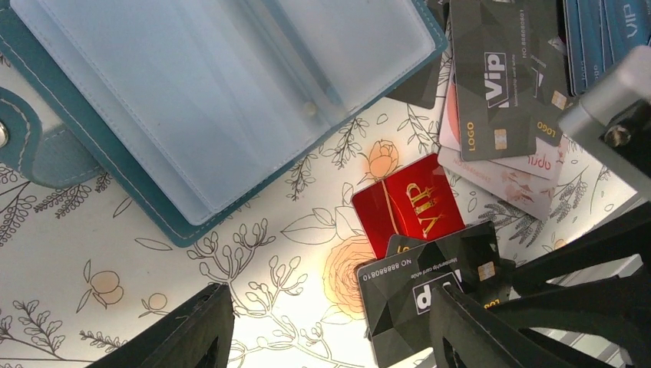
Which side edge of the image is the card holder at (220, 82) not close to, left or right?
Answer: right
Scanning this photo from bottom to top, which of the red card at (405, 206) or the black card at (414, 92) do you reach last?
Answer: the black card
